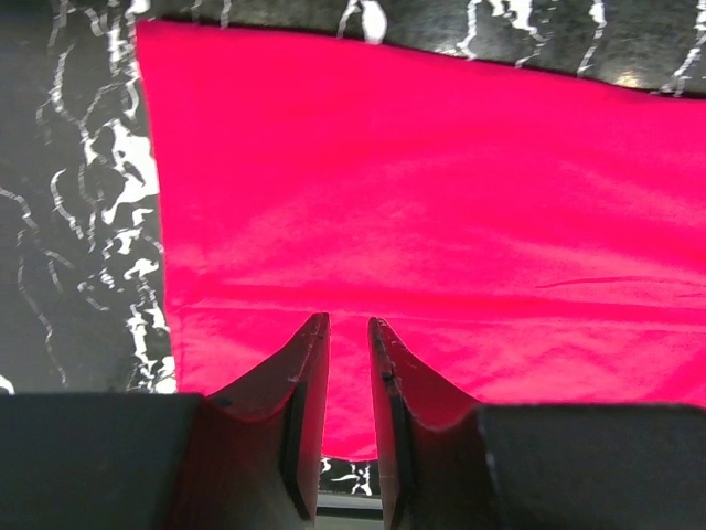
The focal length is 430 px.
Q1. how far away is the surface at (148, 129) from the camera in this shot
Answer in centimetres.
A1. about 21 cm

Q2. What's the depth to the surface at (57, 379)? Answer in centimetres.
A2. about 31 cm

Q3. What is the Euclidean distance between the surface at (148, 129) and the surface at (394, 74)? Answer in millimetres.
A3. about 119 mm

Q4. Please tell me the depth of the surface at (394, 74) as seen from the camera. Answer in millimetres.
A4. about 188 mm

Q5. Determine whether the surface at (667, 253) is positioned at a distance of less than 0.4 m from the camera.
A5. yes

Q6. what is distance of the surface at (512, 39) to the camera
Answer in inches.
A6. about 7 in

